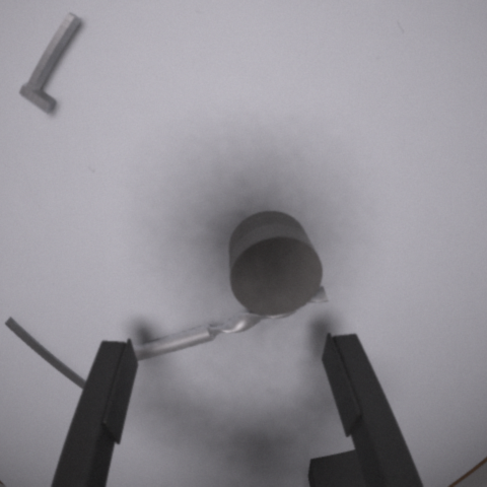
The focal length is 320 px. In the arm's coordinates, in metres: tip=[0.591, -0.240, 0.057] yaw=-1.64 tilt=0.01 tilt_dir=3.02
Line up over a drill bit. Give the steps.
Drill bit: at (210, 332)
Going straight down, the gripper lands at: (228, 304)
Error right in the image: about -0.007 m
Error up in the image: about -0.011 m
Image right, in the arm's axes = (cos(yaw), sin(yaw)) = (cos(-1.64), sin(-1.64)) = (-0.069, -0.998)
Image up, in the arm's axes = (-sin(yaw), cos(yaw)) = (0.998, -0.069)
Move = error right * image right + error up * image up = -0.007 * (-0.069, -0.998) + (-0.011) * (0.998, -0.069) = (-0.010, 0.008) m
Goal = tip + move = (0.591, -0.240) + (-0.010, 0.008) = (0.581, -0.232) m
Length of the move = sqrt((-0.010)^2 + 0.008^2) = 0.013 m
Lined up already (within 0.02 m)? 0.013 < 0.02, so yes
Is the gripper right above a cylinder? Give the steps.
Cylinder: at (273, 264)
Going straight down, the gripper lands at: (228, 304)
Error right in the image: about 0.015 m
Error up in the image: about 0.033 m
Image right, in the arm's axes = (cos(yaw), sin(yaw)) = (cos(-1.64), sin(-1.64)) = (-0.069, -0.998)
Image up, in the arm's axes = (-sin(yaw), cos(yaw)) = (0.998, -0.069)
Move = error right * image right + error up * image up = 0.015 * (-0.069, -0.998) + 0.033 * (0.998, -0.069) = (0.032, -0.017) m
Goal = tip + move = (0.591, -0.240) + (0.032, -0.017) = (0.623, -0.257) m
Length of the move = sqrt(0.032^2 + (-0.017)^2) = 0.036 m
Lined up (within 0.02 m)? 0.036 >= 0.02, so no
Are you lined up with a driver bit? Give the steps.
Driver bit: at (44, 352)
Going straight down, the gripper lands at: (228, 304)
Error right in the image: about -0.102 m
Error up in the image: about -0.033 m
Image right, in the arm's axes = (cos(yaw), sin(yaw)) = (cos(-1.64), sin(-1.64)) = (-0.069, -0.998)
Image up, in the arm's axes = (-sin(yaw), cos(yaw)) = (0.998, -0.069)
Move = error right * image right + error up * image up = -0.102 * (-0.069, -0.998) + (-0.033) * (0.998, -0.069) = (-0.026, 0.104) m
Goal = tip + move = (0.591, -0.240) + (-0.026, 0.104) = (0.565, -0.136) m
Length of the move = sqrt((-0.026)^2 + 0.104^2) = 0.107 m
Lined up (within 0.02 m)? 0.107 >= 0.02, so no
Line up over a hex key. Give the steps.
Hex key: at (47, 65)
Going straight down, the gripper lands at: (228, 304)
Error right in the image: about -0.060 m
Error up in the image: about 0.101 m
Image right, in the arm's axes = (cos(yaw), sin(yaw)) = (cos(-1.64), sin(-1.64)) = (-0.069, -0.998)
Image up, in the arm's axes = (-sin(yaw), cos(yaw)) = (0.998, -0.069)
Move = error right * image right + error up * image up = -0.060 * (-0.069, -0.998) + 0.101 * (0.998, -0.069) = (0.105, 0.053) m
Goal = tip + move = (0.591, -0.240) + (0.105, 0.053) = (0.696, -0.187) m
Length of the move = sqrt(0.105^2 + 0.053^2) = 0.118 m
Lined up already (within 0.02 m)? 0.118 >= 0.02, so no
